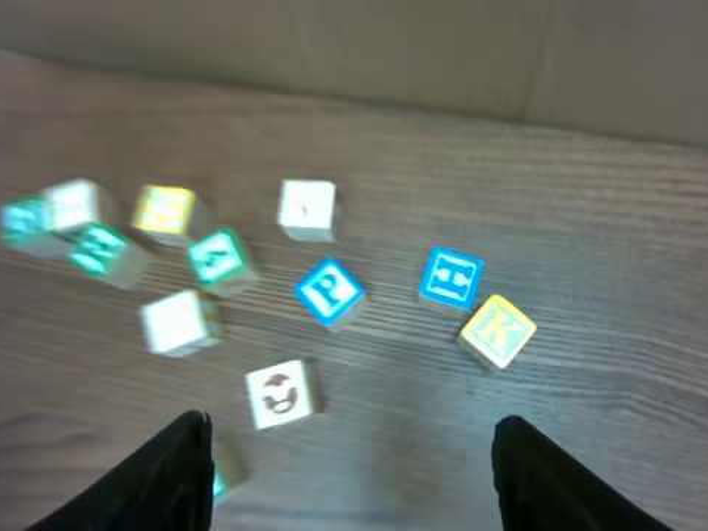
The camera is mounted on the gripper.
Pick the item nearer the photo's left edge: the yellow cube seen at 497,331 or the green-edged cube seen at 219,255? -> The green-edged cube
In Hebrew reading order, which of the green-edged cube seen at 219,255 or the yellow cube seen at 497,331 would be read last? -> The green-edged cube
